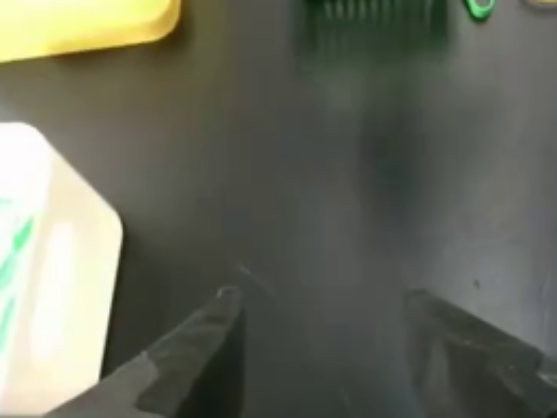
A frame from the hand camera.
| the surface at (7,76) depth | 353 millimetres |
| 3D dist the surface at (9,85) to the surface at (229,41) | 158 millimetres |
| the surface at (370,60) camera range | 296 millimetres |
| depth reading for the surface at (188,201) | 290 millimetres |
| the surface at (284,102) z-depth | 299 millimetres |
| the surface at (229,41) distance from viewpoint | 322 millimetres |
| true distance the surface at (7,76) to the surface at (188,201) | 174 millimetres |
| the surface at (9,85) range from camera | 350 millimetres |
